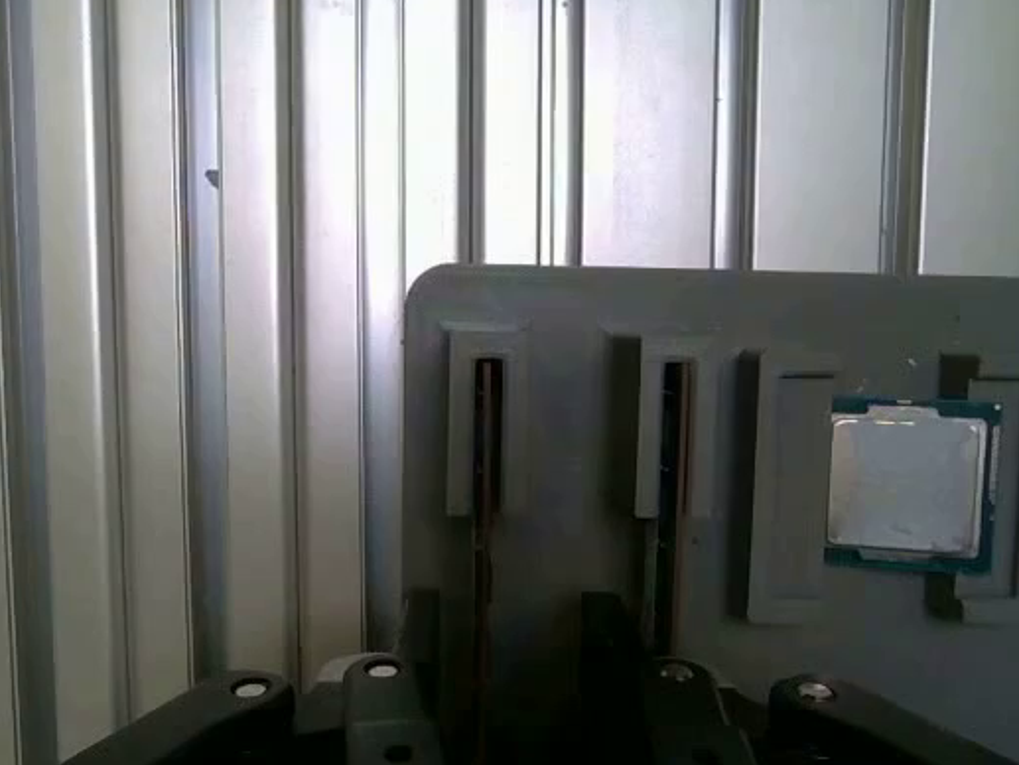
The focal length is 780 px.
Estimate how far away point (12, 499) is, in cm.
17.5
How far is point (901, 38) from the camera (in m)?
0.172
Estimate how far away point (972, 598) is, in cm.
16.7
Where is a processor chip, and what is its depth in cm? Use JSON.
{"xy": [913, 478], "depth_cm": 16.4}
